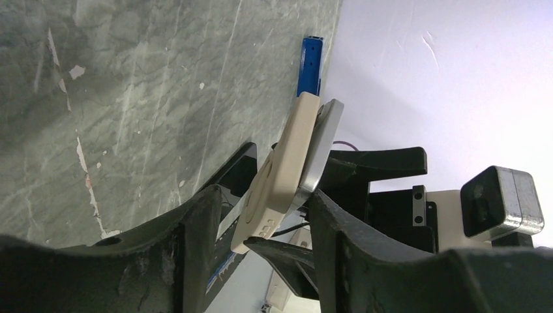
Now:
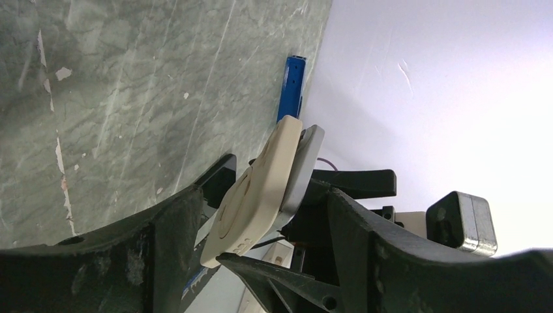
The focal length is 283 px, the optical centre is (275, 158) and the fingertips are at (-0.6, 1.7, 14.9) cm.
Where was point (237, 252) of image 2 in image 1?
[263, 235]
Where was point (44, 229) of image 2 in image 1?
[74, 227]
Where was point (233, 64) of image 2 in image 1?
[247, 49]
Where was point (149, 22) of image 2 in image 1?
[158, 12]
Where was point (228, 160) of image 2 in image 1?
[248, 148]
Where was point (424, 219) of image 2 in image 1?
[459, 197]
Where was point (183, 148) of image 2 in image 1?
[202, 139]
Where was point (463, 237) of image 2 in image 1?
[505, 214]
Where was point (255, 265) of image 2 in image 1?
[282, 248]
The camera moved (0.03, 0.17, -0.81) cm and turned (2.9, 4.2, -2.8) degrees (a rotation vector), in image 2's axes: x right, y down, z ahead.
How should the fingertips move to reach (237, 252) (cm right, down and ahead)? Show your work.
Same point in image 1: (263, 235)
Lens distortion: small
Corrected for the turn = (263, 235) rotated by (-2.9, -4.2, 2.8) degrees = (238, 250)
Parallax in y = 250 - 252 = -2 px, too small to triangulate
Depth ≈ 18.0 cm
Right of the camera = (x - centre x) × depth / focal length = (237 - 275) × 18.0 / 283 = -2.4 cm
Down from the camera = (y - centre y) × depth / focal length = (252 - 158) × 18.0 / 283 = 6.0 cm
From the fingertips = (right, down, depth) - fingertips = (-2.4, 6.0, 18.0) - (-0.6, 1.7, 14.9) = (-1.8, 4.3, 3.1) cm
Is that point where the fingertips would close? no
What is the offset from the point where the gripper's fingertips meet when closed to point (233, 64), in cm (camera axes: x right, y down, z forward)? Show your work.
Same point in image 1: (247, 49)
Lens distortion: small
Corrected for the turn = (247, 49) rotated by (-2.9, -4.2, 2.8) degrees = (232, 63)
Parallax in x = 232 - 233 = -1 px, too small to triangulate
Depth ≈ 31.8 cm
Right of the camera = (x - centre x) × depth / focal length = (233 - 275) × 31.8 / 283 = -4.7 cm
Down from the camera = (y - centre y) × depth / focal length = (64 - 158) × 31.8 / 283 = -10.6 cm
From the fingertips = (right, down, depth) - fingertips = (-4.7, -10.6, 31.8) - (-0.6, 1.7, 14.9) = (-4.1, -12.3, 16.9) cm
Is that point where the fingertips would close? no
